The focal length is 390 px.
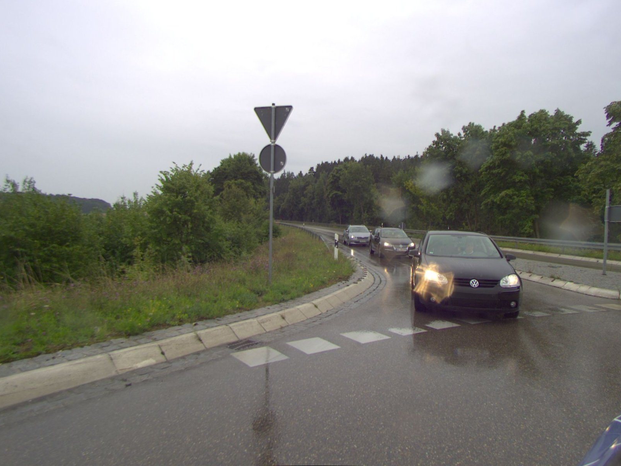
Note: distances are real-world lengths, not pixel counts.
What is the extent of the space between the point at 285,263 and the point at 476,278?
6.20 m

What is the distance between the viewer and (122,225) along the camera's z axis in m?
17.5

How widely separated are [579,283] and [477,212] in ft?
112

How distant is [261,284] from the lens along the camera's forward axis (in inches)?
298

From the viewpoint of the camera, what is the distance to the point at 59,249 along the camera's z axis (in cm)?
1089

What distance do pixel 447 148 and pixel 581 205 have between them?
14.3 m

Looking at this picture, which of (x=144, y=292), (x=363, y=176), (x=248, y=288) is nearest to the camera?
(x=144, y=292)

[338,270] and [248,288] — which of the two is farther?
[338,270]

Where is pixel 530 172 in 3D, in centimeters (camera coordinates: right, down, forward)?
(2023, -535, 3507)

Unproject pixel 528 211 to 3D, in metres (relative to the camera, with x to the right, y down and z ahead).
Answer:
(19.12, -1.84, 33.47)

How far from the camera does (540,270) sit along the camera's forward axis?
39.3 feet

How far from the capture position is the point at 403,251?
18.4 m

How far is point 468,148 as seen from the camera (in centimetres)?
4178

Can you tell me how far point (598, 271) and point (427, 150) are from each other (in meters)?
32.6

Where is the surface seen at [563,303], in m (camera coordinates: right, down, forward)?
(5.09, 1.38, 7.69)

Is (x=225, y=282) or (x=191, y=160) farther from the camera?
(x=191, y=160)

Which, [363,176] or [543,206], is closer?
[543,206]

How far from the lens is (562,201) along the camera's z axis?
3449 centimetres

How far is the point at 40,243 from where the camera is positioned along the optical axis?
1091 cm

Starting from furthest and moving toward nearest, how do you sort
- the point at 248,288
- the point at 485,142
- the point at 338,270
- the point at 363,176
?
the point at 363,176 → the point at 485,142 → the point at 338,270 → the point at 248,288

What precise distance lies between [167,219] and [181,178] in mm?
1752

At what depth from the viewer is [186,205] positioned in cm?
1591

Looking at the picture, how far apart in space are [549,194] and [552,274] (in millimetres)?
26680
